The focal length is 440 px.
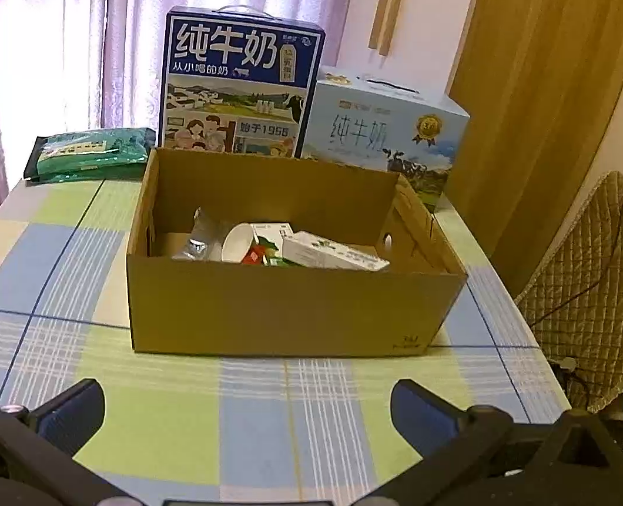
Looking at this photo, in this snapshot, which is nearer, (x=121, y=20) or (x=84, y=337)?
(x=84, y=337)

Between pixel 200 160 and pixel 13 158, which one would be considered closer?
pixel 200 160

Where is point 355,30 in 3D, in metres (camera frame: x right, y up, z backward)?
(0.163, 0.727, -1.307)

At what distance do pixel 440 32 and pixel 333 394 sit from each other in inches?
30.09

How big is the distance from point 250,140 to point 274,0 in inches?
38.44

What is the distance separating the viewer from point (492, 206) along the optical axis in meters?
1.009

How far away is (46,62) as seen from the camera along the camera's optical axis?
1254 mm

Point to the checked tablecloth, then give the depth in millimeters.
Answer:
(164, 430), 357 millimeters

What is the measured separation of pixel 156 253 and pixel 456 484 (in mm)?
524

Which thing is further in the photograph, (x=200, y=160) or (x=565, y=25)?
(x=565, y=25)

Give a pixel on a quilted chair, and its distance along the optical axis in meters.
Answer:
(617, 277), 0.817 meters

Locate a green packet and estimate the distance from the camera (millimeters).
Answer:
(88, 154), 615 millimeters

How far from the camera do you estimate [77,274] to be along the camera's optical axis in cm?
47.9

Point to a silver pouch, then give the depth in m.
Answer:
[200, 242], 0.484 m

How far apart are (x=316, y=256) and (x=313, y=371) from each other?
5.15 inches

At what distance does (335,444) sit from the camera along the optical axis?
39.0 centimetres

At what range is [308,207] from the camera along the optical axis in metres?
0.599

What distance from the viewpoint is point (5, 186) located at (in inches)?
56.95

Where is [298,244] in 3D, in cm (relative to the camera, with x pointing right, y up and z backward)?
(-1.5, 1.0, -51.4)

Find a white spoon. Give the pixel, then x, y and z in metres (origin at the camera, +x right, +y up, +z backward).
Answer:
(238, 242), at (-0.087, 0.013, -0.515)

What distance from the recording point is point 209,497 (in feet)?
1.040

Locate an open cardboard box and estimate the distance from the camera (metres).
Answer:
(288, 307), 0.409 metres

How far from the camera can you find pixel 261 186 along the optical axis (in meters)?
0.562
